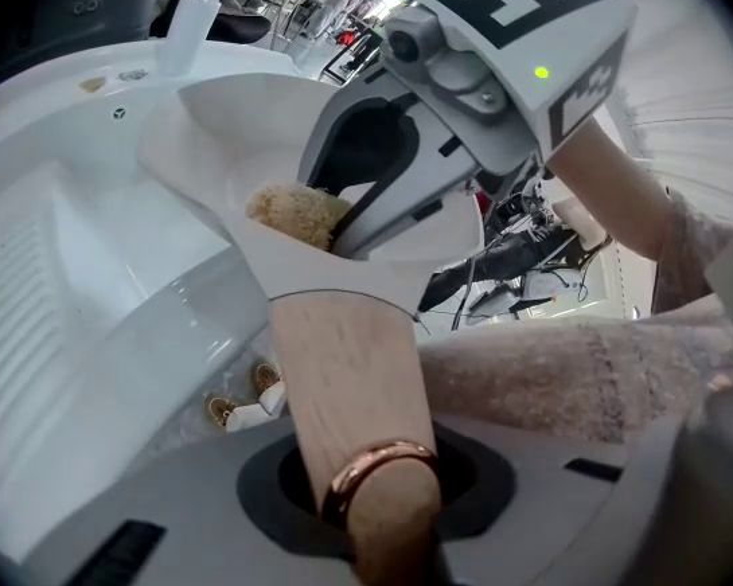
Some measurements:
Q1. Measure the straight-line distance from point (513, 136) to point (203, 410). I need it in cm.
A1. 100.8 centimetres.

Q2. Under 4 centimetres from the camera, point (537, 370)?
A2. No.

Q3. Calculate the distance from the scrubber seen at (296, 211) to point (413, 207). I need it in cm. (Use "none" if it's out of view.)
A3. 5.8 centimetres.

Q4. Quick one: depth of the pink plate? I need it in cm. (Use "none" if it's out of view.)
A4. none

